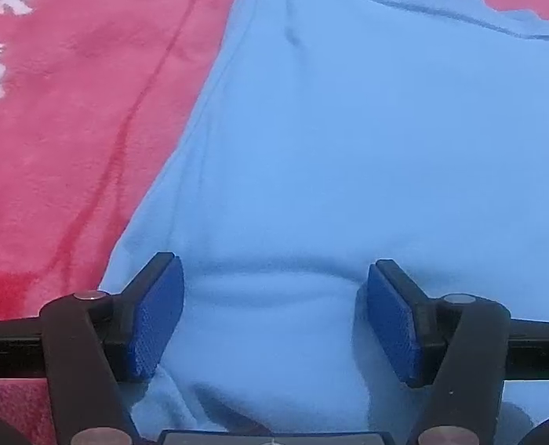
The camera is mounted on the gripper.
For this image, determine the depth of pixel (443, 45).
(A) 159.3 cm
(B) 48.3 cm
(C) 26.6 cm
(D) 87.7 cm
C
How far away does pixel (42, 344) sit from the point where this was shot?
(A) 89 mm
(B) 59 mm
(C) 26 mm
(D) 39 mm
A
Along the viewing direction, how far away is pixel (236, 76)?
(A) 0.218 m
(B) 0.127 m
A
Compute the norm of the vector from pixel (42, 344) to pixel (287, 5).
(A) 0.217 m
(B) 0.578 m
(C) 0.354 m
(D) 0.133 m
A
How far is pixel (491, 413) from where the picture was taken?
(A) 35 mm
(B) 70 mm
B
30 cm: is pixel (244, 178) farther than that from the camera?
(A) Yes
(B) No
B
